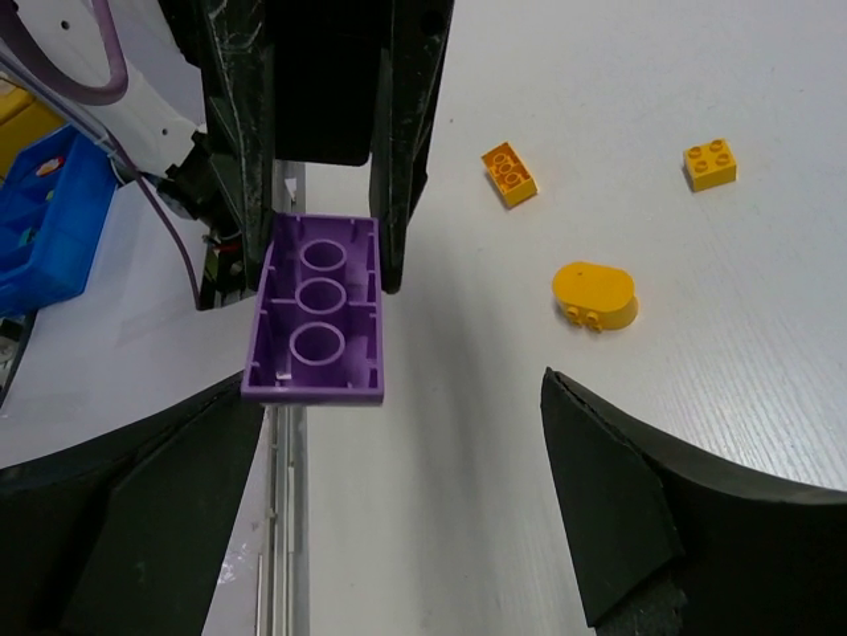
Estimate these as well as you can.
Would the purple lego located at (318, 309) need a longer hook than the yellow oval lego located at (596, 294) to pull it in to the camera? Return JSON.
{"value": "no"}
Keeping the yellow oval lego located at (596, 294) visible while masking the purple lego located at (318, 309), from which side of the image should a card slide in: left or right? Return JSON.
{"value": "left"}
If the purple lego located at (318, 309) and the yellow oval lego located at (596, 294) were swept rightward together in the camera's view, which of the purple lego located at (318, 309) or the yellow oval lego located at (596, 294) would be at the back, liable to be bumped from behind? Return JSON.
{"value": "the purple lego"}
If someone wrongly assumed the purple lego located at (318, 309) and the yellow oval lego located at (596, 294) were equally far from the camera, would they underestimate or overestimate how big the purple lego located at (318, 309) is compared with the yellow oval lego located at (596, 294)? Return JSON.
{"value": "overestimate"}
